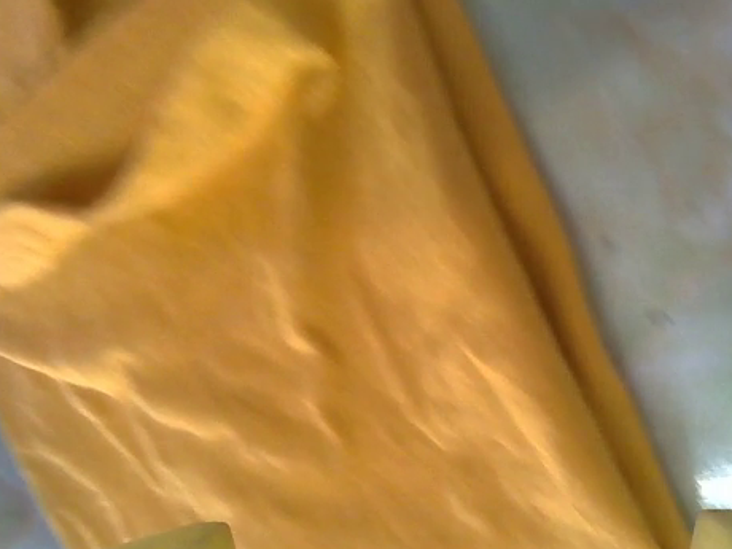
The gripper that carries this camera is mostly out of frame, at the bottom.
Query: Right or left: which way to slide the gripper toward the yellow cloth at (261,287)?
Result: Left.
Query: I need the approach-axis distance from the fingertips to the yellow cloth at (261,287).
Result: 3.5 inches.
